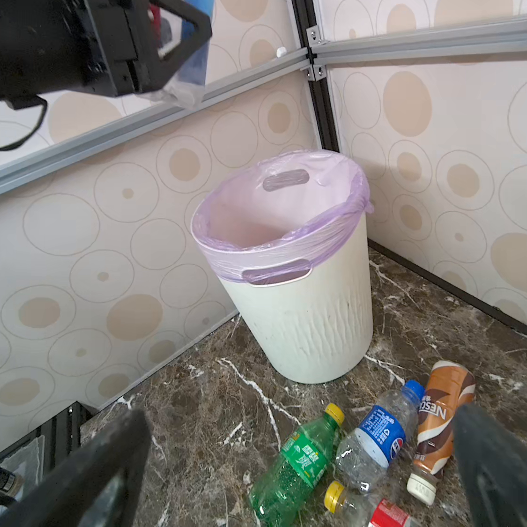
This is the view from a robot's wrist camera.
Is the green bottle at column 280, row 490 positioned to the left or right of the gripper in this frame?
To center on the green bottle at column 280, row 490, the arm must translate left.
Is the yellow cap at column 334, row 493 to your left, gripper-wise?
nope
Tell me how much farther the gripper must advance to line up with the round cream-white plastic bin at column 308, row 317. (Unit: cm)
In the gripper's forward direction, the gap from the tips to the round cream-white plastic bin at column 308, row 317 measures 28.8 centimetres.
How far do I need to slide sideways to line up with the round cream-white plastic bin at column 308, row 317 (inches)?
The left-right offset of the round cream-white plastic bin at column 308, row 317 with respect to the end effector is 0.6 inches right.
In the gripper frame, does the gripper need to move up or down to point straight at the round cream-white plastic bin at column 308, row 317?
In gripper coordinates, pointing straight at the round cream-white plastic bin at column 308, row 317 requires the gripper to move down.
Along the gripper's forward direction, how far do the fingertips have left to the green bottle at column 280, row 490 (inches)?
The approach depth from the fingertips to the green bottle at column 280, row 490 is about 6.4 inches.
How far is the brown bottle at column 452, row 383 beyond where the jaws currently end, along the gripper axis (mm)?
In the pointing direction, the distance still to close between the jaws and the brown bottle at column 452, row 383 is 241 millimetres.
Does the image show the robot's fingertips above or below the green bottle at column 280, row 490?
In the image, the robot's fingertips are above the green bottle at column 280, row 490.
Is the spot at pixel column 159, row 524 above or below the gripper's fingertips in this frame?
The spot at pixel column 159, row 524 appears below the gripper's fingertips in the frame.
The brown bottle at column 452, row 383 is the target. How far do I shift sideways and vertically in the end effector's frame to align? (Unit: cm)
Aligning the claw with the brown bottle at column 452, row 383 in the gripper frame takes 21.2 centimetres right and 26.8 centimetres down.
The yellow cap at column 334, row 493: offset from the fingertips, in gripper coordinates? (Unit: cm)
Using the gripper's own axes, the move from the fingertips to the yellow cap at column 334, row 493 is 4.4 centimetres right, 34.6 centimetres down and 15.5 centimetres forward.
